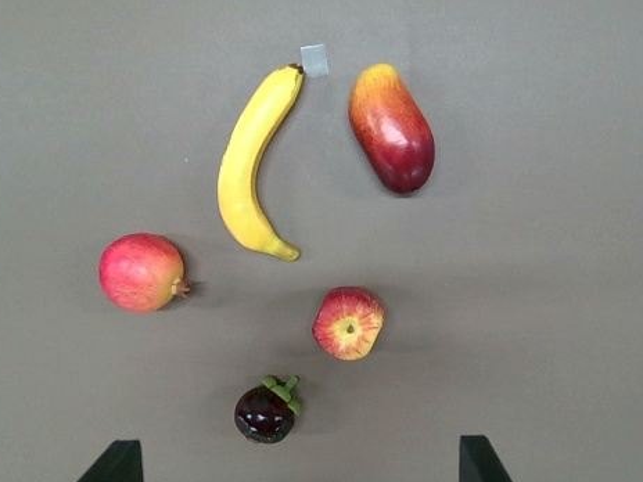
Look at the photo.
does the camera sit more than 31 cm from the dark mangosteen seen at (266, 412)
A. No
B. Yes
B

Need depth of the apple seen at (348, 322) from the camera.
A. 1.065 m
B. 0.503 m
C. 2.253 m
B

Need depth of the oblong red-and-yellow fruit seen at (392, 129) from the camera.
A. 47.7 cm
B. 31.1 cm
A

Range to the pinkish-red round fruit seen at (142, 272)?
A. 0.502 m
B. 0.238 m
A

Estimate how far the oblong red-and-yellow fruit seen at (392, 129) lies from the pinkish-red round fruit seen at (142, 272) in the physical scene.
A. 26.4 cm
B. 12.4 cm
A

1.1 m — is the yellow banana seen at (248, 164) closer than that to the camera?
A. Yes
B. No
A

